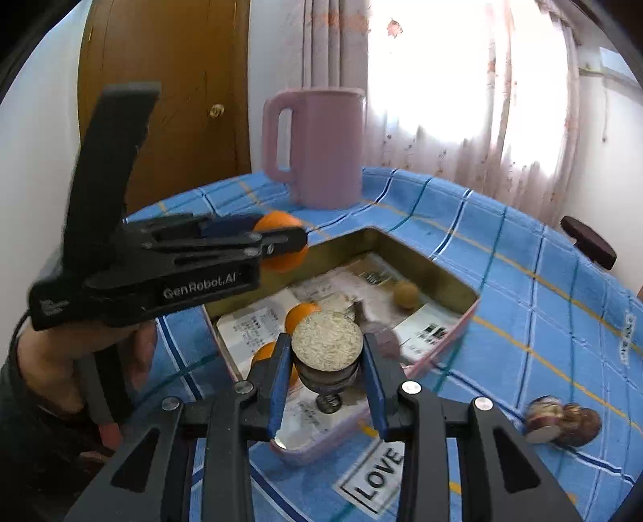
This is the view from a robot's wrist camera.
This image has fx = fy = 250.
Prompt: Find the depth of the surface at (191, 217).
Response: roughly 16.5 cm

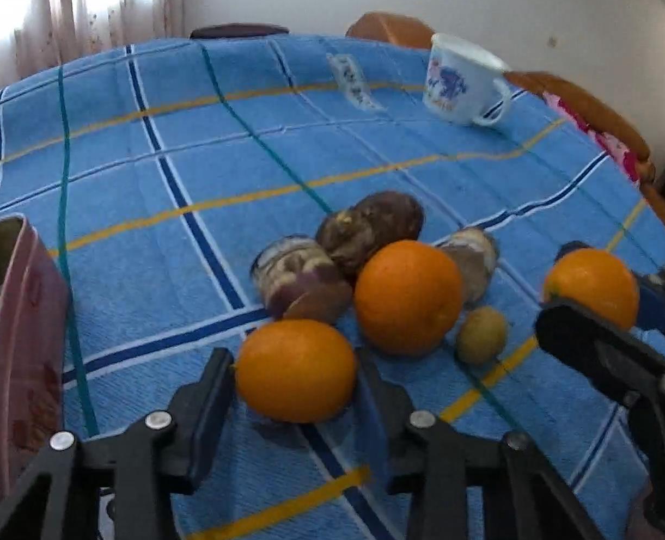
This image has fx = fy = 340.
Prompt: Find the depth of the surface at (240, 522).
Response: roughly 8.4 cm

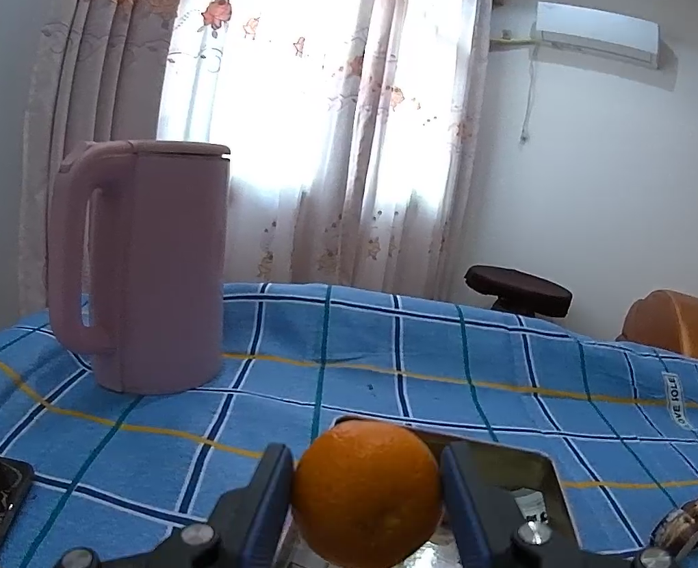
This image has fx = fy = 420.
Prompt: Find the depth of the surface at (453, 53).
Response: roughly 198.4 cm

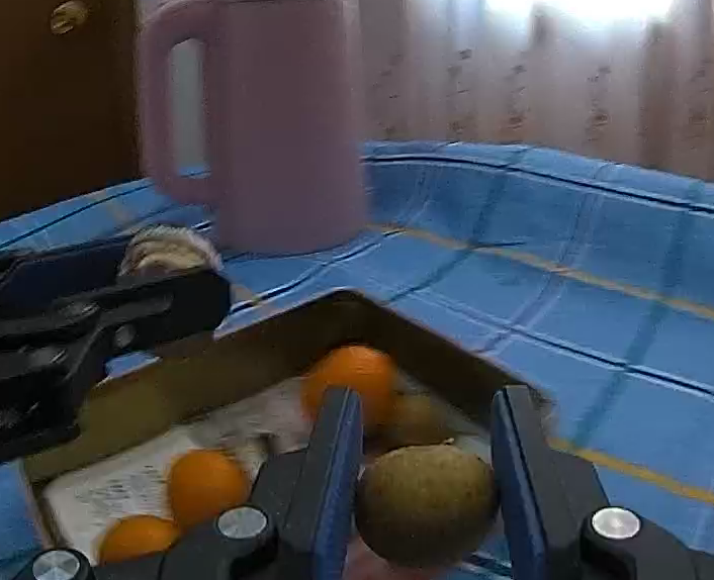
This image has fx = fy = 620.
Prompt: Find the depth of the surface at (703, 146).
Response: roughly 126.2 cm

